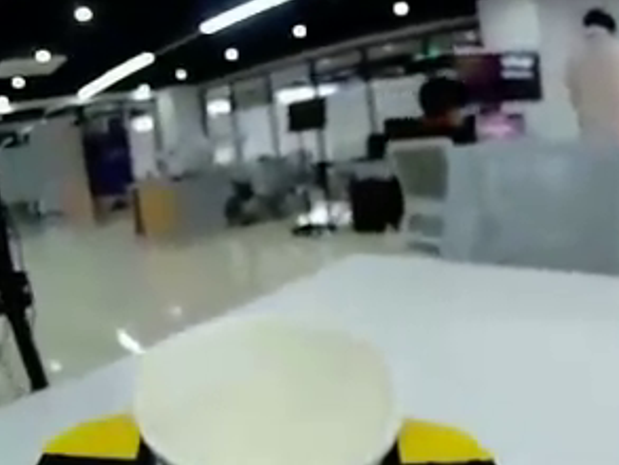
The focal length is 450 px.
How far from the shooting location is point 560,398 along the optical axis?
431mm

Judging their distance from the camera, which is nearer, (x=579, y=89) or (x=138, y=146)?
(x=579, y=89)

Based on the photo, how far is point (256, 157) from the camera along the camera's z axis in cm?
577.8

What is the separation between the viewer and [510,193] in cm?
90.8

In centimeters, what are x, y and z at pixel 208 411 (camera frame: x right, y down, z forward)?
(-2.2, 4.1, 9.4)

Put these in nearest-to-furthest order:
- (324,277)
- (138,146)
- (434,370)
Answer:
(434,370) → (324,277) → (138,146)

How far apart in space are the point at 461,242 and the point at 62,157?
5.806 m

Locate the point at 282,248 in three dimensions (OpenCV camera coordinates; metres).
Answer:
(-0.269, 0.157, 4.431)

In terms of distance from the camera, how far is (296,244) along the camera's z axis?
177.90 inches

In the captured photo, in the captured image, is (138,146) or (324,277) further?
(138,146)

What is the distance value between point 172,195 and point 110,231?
1.409 meters

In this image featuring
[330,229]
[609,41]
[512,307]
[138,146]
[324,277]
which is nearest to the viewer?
[512,307]

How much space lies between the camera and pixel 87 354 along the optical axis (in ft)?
7.821

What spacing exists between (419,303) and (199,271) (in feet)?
11.015

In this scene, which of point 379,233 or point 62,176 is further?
point 62,176

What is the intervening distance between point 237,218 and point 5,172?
340.0 cm

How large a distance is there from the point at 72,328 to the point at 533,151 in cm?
293.9

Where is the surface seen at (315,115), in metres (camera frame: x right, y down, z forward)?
(0.081, -1.240, 4.645)

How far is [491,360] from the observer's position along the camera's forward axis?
546 millimetres

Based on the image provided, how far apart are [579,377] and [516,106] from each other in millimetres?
2564

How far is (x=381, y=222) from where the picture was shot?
4443mm

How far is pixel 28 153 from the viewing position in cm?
522.2

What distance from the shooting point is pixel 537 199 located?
867 millimetres
